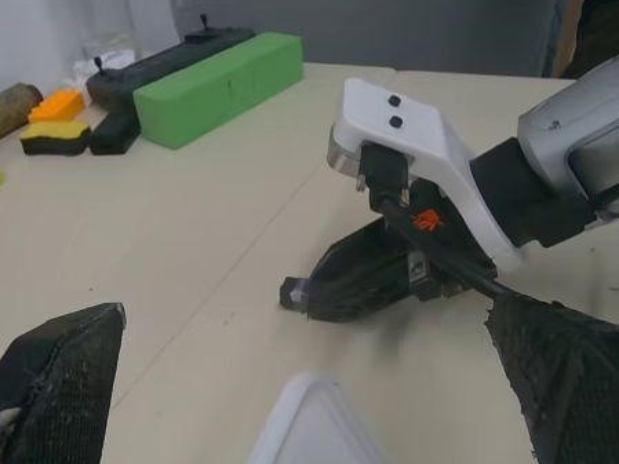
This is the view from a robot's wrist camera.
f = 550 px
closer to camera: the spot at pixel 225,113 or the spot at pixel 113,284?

spot at pixel 113,284

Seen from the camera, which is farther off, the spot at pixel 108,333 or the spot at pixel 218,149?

spot at pixel 218,149

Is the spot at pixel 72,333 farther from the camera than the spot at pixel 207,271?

nope

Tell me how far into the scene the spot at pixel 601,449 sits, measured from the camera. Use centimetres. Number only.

7.2

